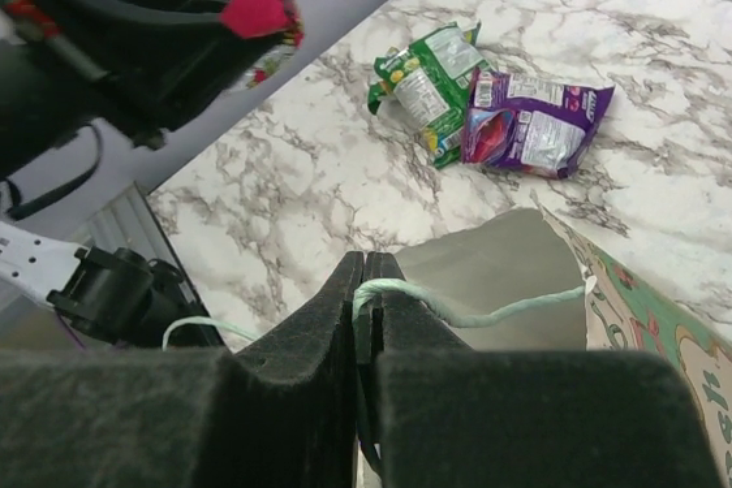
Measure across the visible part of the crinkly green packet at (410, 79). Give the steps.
Actual size ~ 11.8 cm
Endpoints: (374, 67), (467, 98)
Size in pixels = sqrt((467 - 374)**2 + (98 - 67)**2) = 98 px
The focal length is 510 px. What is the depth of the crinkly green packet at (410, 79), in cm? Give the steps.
Distance = focal length * actual size / size in pixels = 510 * 11.8 / 98 = 61.4 cm
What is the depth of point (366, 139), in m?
0.678
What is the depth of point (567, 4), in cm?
69.3
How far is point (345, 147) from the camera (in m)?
0.683
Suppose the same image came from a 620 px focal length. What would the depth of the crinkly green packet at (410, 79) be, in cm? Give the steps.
Distance = focal length * actual size / size in pixels = 620 * 11.8 / 98 = 74.7 cm
